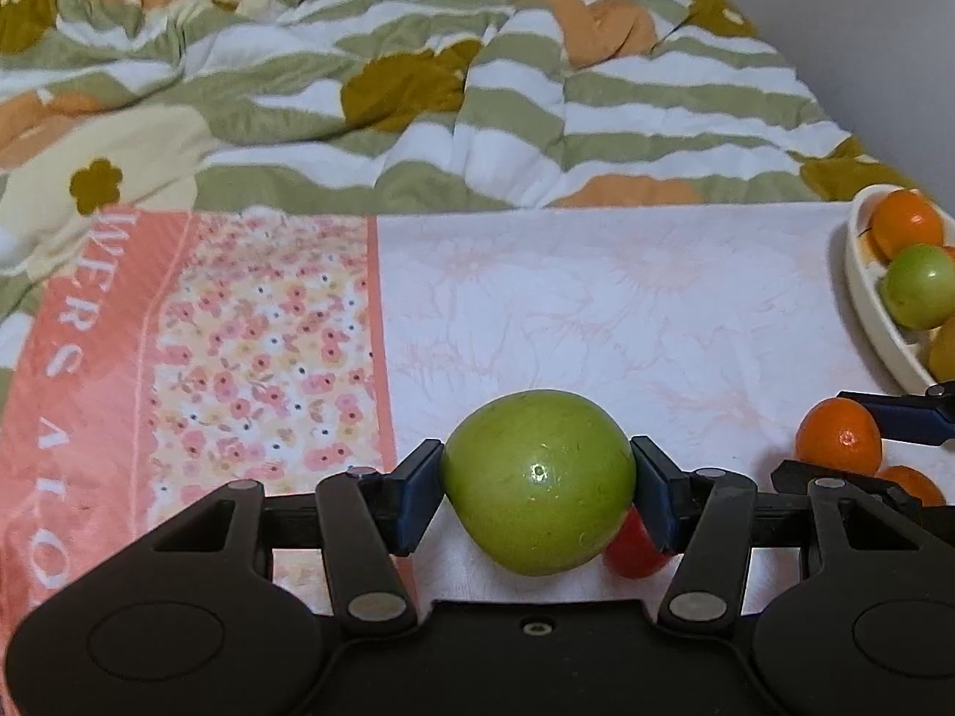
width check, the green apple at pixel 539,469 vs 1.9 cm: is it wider Yes
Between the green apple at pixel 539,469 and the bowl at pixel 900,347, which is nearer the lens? green apple
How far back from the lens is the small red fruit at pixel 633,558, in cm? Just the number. 18.5
